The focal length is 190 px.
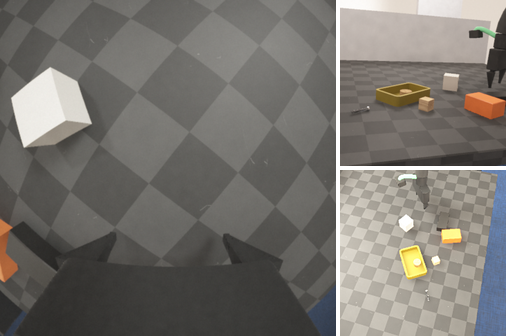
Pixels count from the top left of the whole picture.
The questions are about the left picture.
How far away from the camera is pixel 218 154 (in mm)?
149

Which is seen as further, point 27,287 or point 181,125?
point 27,287

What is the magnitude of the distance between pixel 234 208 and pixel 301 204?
76mm

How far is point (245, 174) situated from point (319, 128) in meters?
0.095

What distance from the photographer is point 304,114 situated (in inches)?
5.54

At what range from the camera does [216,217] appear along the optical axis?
6.21 inches

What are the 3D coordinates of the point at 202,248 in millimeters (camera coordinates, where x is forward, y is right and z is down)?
(163, 32, 74)

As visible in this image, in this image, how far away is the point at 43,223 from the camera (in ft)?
0.540

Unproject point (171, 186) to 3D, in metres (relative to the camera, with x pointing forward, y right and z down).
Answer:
(0.154, 0.003, 0.015)

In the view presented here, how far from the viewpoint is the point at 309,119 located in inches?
5.56

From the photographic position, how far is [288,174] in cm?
15.0

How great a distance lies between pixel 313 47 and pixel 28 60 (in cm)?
29.8

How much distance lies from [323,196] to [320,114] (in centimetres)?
8.6

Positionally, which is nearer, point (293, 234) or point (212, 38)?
point (212, 38)

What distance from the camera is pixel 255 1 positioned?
123mm

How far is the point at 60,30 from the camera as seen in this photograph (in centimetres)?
13.2
